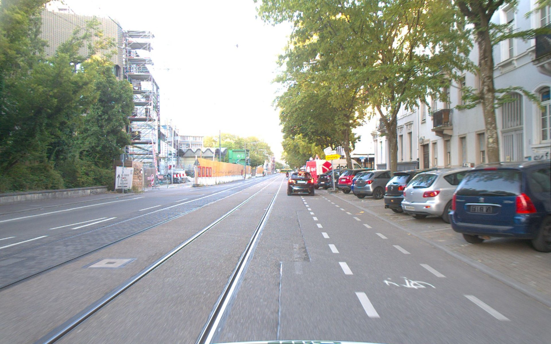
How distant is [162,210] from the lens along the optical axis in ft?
63.2

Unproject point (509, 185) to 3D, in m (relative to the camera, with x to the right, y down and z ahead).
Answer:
(4.07, 0.27, 8.22)

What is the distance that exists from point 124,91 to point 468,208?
32495mm

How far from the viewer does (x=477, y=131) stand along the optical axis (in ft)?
77.7

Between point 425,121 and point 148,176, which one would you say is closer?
point 425,121

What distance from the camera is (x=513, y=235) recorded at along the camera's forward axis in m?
8.10

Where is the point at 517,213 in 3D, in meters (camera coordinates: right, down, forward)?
(4.16, 0.73, 8.10)

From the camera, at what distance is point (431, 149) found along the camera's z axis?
3153 cm

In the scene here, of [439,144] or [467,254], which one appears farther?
[439,144]

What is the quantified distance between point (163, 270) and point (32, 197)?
72.8ft

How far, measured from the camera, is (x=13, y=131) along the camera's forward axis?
2485cm

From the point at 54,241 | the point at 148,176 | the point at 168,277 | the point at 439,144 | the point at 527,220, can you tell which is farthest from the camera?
the point at 148,176

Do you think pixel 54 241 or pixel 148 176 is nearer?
pixel 54 241

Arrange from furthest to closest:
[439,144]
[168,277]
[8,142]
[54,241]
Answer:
[439,144]
[8,142]
[54,241]
[168,277]

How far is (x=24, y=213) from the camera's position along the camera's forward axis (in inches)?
832

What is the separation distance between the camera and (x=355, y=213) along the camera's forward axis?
1688 cm

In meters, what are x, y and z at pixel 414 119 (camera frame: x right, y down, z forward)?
(10.37, -3.63, 35.81)

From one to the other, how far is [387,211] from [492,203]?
8817mm

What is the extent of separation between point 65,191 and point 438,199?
2453cm

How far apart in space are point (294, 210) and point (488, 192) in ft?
34.9

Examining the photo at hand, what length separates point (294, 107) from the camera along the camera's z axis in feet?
107

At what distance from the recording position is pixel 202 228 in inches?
508

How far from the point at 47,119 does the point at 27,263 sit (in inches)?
757
